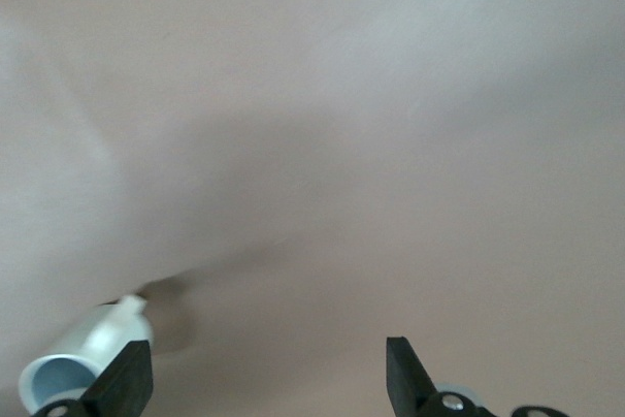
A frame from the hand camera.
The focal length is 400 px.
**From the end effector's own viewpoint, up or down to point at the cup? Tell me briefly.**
Shift down.

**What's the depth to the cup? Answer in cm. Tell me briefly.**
It's 37 cm away.

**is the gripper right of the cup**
yes

